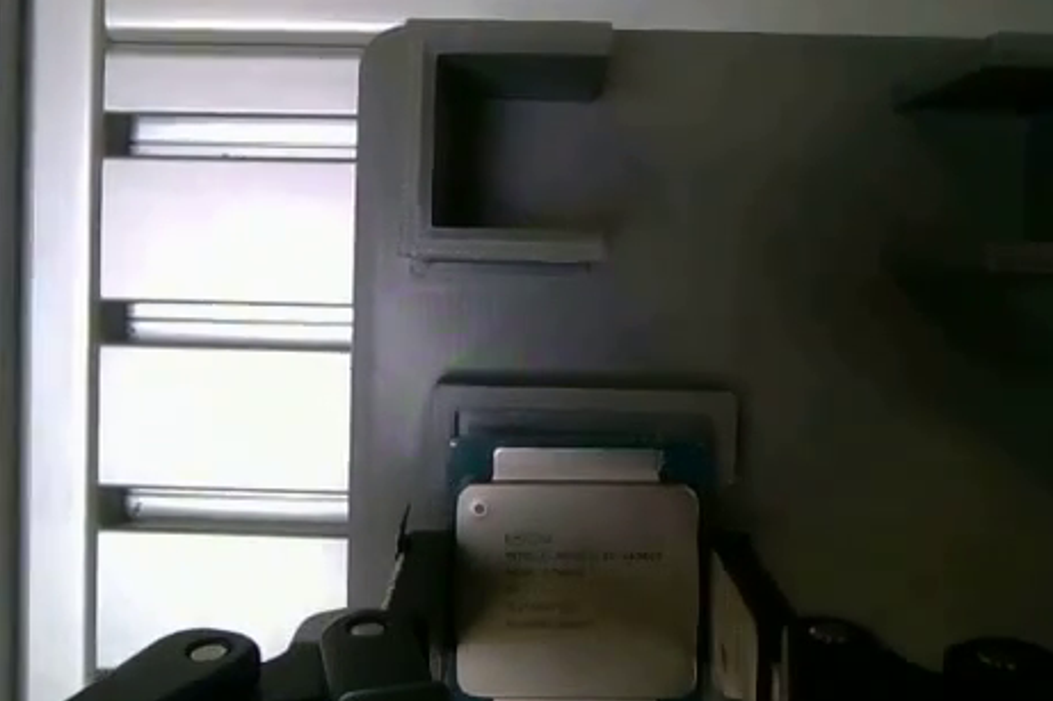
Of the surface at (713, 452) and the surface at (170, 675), the surface at (170, 675) is higher.
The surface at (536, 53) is 4 centimetres above the tabletop.
